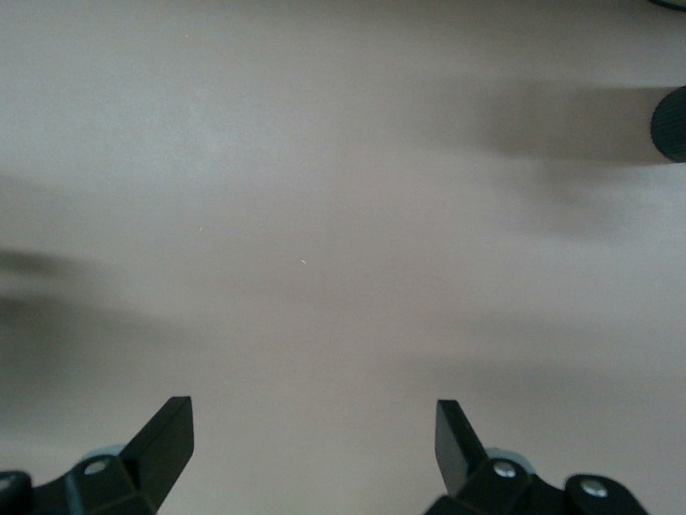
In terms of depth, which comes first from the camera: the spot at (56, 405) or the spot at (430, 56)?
The spot at (430, 56)
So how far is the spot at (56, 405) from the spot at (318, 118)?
22.7 inches
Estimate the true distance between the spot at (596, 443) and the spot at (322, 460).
15.6 inches
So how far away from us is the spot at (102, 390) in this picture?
24.2 inches
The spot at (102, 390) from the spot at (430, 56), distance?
26.2 inches
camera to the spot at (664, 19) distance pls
20.4 inches
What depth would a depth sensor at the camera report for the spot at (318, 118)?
21.8 inches
